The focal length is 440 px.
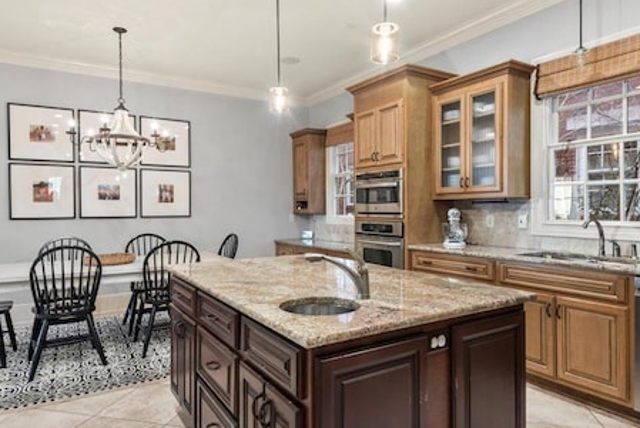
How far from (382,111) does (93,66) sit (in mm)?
3302

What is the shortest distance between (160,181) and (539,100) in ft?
13.6

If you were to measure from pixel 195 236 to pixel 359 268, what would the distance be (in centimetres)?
417

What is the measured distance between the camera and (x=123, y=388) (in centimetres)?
299

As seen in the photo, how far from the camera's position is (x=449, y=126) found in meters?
3.93

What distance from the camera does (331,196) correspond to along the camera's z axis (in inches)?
235

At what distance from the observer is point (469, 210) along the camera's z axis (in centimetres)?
403

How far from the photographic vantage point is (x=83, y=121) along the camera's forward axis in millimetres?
4882

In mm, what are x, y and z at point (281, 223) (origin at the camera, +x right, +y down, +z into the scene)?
(-555, 136, 6255)

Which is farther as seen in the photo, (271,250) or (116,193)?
(271,250)

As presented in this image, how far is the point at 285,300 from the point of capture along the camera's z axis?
1.69 m

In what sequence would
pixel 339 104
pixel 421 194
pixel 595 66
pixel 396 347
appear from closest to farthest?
1. pixel 396 347
2. pixel 595 66
3. pixel 421 194
4. pixel 339 104

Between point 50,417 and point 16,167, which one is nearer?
point 50,417

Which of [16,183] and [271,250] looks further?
[271,250]

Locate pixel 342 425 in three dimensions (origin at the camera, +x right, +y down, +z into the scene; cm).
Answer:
(7, 62, 127)

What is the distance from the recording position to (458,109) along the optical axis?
3.82m

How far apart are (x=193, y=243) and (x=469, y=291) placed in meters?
4.33

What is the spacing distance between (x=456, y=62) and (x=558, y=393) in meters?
2.92

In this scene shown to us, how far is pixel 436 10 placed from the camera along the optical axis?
12.2 ft

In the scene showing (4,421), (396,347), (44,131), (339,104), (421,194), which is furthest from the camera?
(339,104)

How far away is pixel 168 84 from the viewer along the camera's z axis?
211 inches

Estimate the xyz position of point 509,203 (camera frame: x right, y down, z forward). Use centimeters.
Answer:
(159, -9, 371)

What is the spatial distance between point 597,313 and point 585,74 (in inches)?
66.4
